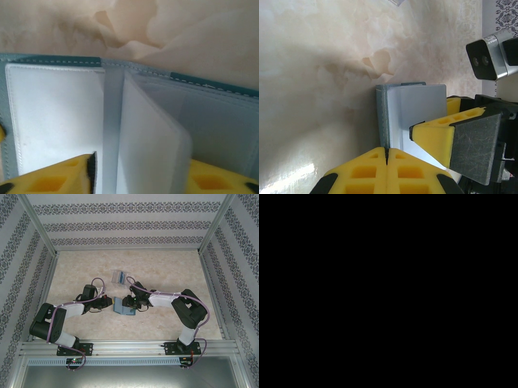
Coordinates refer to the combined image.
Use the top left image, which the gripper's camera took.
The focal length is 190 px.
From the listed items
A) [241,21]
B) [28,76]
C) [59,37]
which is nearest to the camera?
[241,21]

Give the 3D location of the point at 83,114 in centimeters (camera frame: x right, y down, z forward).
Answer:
(-2.5, 1.0, 10.6)

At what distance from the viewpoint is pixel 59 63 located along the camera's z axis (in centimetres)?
9.7

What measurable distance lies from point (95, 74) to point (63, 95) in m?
0.021

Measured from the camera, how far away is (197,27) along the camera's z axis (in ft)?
0.253

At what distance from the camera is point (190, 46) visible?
0.081 metres

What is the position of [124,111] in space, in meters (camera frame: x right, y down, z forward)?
(-0.002, 0.007, 0.100)

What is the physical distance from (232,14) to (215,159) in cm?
6.1

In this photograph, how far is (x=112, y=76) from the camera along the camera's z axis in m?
0.102

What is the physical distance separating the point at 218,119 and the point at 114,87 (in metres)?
0.053

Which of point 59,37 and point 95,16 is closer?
point 95,16

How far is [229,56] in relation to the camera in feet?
0.239

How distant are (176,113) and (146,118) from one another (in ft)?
0.074

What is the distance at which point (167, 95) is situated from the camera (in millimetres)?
89

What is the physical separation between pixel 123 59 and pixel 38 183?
0.225ft

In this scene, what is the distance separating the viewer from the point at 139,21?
9.2 centimetres

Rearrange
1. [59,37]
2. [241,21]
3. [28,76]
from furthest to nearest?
[59,37], [28,76], [241,21]

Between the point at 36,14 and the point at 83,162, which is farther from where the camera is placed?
the point at 36,14

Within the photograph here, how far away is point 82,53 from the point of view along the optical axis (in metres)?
0.122

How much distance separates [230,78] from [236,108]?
12 millimetres

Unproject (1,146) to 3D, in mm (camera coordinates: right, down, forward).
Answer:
(-78, 30, 115)

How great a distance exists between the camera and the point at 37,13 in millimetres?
140

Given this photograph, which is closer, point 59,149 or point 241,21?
point 241,21
